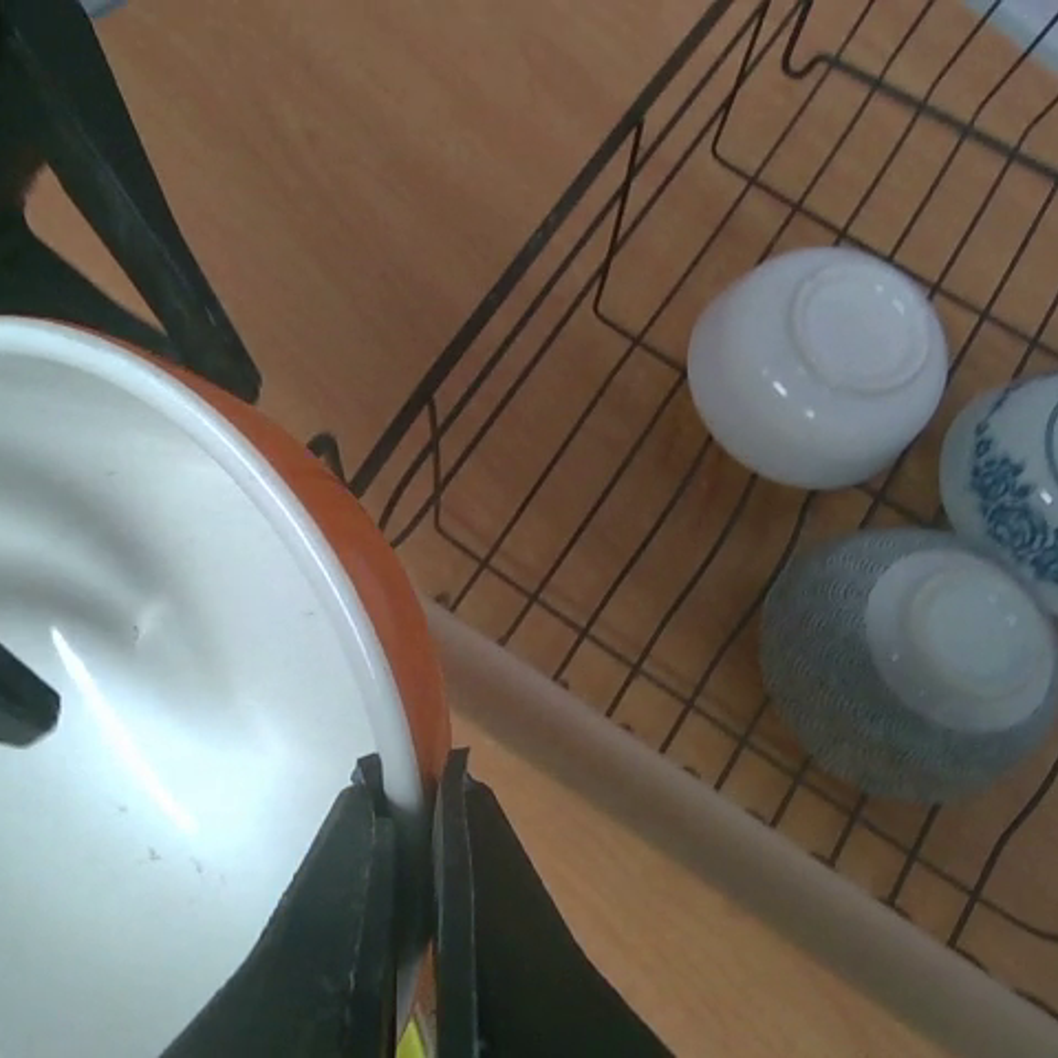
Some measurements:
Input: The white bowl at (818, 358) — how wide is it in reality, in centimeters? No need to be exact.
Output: 10 cm
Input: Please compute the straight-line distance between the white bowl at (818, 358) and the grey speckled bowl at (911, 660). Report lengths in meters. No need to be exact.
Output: 0.13 m
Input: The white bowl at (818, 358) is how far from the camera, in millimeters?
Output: 358 mm
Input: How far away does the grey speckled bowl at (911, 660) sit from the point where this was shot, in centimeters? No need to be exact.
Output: 32 cm
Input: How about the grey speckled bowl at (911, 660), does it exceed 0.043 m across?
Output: yes
